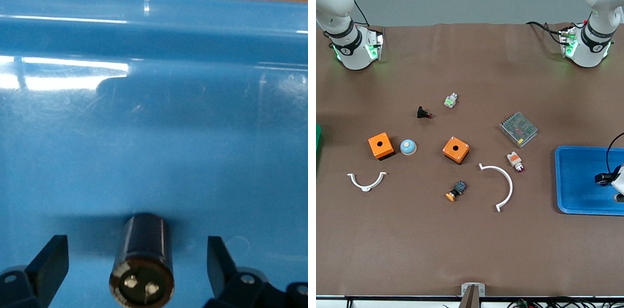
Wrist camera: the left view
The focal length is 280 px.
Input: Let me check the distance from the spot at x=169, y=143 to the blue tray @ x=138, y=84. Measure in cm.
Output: 3.7 cm
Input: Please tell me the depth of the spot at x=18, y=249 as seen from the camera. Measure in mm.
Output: 171 mm
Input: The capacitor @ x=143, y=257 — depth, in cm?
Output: 12.0 cm
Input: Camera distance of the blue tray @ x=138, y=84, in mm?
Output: 148 mm
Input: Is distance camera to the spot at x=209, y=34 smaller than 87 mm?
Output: no
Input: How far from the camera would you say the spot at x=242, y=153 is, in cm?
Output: 15.6 cm
